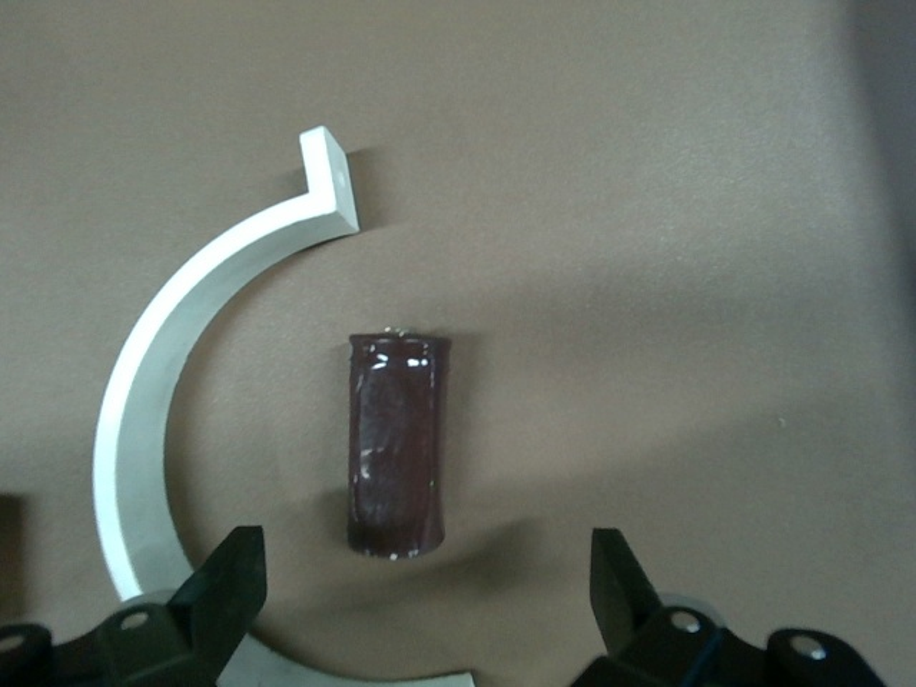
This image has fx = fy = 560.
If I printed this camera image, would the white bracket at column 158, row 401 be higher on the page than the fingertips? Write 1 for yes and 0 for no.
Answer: 1
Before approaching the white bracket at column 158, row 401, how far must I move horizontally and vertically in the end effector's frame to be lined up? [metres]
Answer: left: 0.083 m, up: 0.046 m
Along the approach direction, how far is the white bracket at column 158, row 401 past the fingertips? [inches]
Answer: approximately 0.4 in
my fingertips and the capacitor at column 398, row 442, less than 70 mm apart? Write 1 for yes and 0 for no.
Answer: 1
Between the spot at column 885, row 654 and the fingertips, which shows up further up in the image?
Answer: the fingertips
